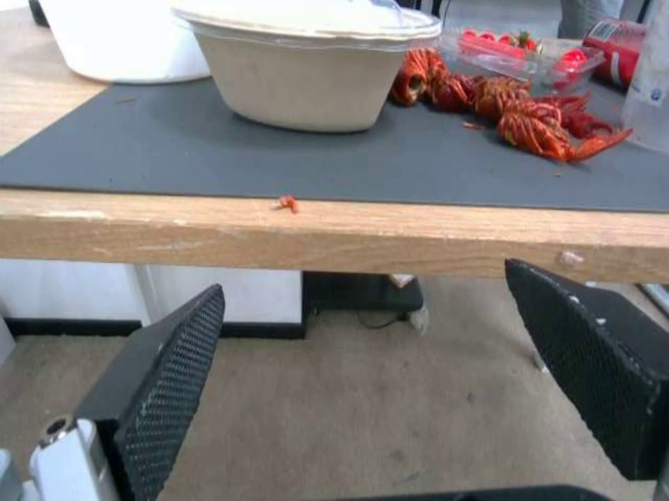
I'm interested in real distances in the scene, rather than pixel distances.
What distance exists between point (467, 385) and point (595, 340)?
1.102 m

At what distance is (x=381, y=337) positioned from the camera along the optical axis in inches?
46.68

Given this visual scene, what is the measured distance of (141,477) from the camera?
72 mm

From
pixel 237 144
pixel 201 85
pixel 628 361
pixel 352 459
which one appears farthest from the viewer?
pixel 352 459

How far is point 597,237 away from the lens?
19.4 cm

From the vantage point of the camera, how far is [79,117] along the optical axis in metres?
0.262

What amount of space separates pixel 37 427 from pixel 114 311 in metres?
0.296

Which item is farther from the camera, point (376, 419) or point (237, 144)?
point (376, 419)

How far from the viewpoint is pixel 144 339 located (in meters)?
0.089

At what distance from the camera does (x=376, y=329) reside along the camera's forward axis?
120.9cm

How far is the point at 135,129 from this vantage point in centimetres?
25.7

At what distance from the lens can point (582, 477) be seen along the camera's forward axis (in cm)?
91.6

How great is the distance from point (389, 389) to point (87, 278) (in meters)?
0.974

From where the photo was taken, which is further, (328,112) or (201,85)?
(201,85)

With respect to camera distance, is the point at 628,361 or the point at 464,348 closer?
the point at 628,361

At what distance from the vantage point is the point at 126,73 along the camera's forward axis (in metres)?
0.322

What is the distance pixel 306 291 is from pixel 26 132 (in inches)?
37.90

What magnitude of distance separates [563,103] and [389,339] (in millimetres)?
945

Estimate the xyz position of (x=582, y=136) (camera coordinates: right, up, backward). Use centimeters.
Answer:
(19.2, 7.1, -26.4)

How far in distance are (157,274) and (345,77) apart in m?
0.916

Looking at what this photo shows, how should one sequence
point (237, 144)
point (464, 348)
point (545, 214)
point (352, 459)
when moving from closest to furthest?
1. point (545, 214)
2. point (237, 144)
3. point (352, 459)
4. point (464, 348)

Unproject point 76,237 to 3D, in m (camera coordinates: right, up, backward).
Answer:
(-0.140, 0.008, -0.181)

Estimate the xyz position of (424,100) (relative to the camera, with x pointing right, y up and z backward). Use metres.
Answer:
(0.091, 0.121, -0.349)
